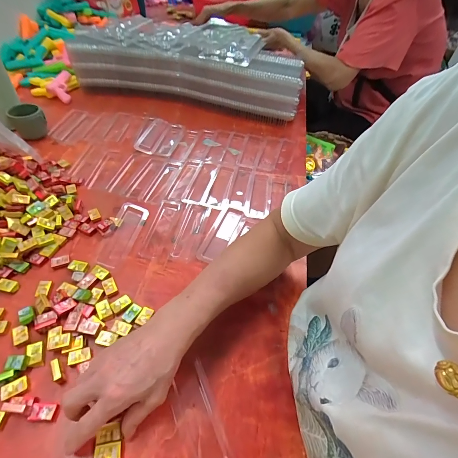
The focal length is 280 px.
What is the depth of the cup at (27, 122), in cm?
63.5
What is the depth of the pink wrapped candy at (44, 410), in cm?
30.8
